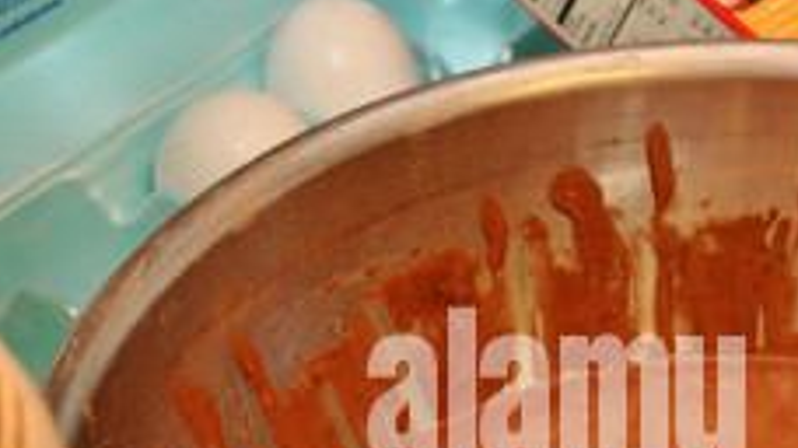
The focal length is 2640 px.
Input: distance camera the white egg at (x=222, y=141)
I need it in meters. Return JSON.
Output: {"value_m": 0.861}
